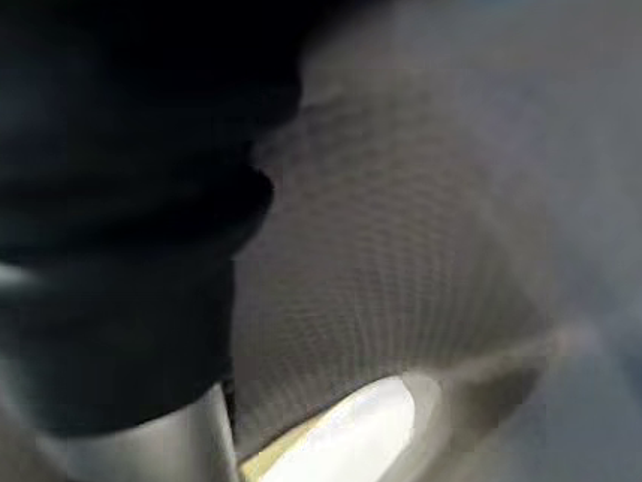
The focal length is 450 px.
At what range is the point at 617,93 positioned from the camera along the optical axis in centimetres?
6.3

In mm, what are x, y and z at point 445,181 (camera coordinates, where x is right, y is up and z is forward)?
(22, 10, 78)

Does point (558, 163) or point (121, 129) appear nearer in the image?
point (121, 129)

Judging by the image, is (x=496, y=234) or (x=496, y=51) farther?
(x=496, y=234)

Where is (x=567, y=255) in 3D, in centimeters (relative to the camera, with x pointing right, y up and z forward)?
(5.1, -0.3, 9.0)

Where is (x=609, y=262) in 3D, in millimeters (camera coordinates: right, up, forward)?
(58, -4, 88)

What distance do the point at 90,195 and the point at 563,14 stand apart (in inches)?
2.17

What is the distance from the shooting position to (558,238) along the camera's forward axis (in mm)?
88

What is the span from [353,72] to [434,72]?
11 mm

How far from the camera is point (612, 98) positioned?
2.52 inches

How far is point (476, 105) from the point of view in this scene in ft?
0.216

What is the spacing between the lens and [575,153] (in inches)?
2.84

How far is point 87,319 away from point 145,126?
0.88 inches

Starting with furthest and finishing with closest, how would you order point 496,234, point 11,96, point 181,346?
1. point 496,234
2. point 181,346
3. point 11,96

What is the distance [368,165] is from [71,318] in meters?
0.046

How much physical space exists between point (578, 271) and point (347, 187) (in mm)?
55

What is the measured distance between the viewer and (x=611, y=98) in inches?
2.51

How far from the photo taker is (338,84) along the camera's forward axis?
0.061 metres

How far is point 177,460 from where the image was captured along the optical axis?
64mm

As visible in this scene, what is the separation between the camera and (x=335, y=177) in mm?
73

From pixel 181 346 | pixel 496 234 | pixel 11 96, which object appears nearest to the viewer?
pixel 11 96

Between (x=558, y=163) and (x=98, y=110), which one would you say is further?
(x=558, y=163)
